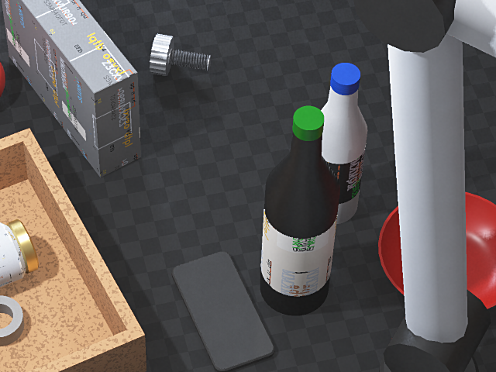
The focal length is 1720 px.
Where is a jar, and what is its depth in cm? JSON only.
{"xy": [15, 253], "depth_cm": 184.0}
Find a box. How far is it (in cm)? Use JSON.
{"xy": [77, 77], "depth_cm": 187.5}
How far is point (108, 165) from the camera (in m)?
1.966
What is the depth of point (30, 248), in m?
1.848
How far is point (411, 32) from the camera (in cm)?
134.8
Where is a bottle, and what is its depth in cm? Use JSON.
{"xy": [345, 136], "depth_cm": 182.3}
